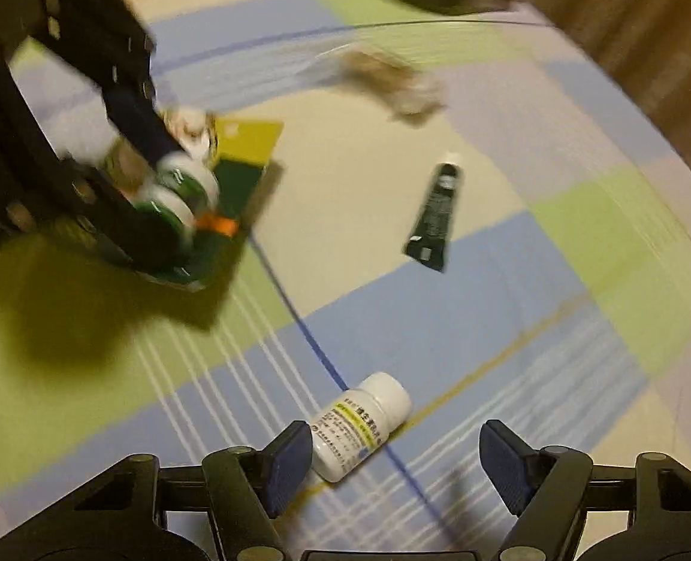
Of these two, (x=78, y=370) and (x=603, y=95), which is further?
(x=603, y=95)

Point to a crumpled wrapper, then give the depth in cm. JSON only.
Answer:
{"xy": [392, 81], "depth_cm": 28.4}

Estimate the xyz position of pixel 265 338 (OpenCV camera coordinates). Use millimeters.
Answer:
(-36, 26, 201)

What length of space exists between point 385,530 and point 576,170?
296mm

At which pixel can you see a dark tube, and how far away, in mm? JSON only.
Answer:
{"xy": [435, 216], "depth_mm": 249}

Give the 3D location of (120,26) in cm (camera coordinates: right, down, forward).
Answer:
(-8.7, -9.7, 13.5)

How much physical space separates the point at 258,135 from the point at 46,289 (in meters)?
0.129

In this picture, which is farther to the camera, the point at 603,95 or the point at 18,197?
the point at 603,95

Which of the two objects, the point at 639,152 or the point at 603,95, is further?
the point at 603,95

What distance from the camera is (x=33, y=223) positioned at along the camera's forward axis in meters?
0.109

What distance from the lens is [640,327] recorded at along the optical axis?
10.02 inches

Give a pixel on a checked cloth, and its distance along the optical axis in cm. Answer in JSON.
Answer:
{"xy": [572, 291], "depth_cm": 25.4}

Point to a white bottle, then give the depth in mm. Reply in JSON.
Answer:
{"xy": [361, 427], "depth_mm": 166}

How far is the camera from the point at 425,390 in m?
0.203

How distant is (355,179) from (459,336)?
10.8 cm

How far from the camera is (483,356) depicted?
0.717ft

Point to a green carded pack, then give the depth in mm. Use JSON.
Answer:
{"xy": [231, 177], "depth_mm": 191}

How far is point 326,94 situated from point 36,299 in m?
0.221

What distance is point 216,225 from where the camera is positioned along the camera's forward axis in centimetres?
17.8

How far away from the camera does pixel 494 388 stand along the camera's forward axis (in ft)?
0.692

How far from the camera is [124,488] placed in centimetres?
7.3

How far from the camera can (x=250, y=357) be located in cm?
19.5
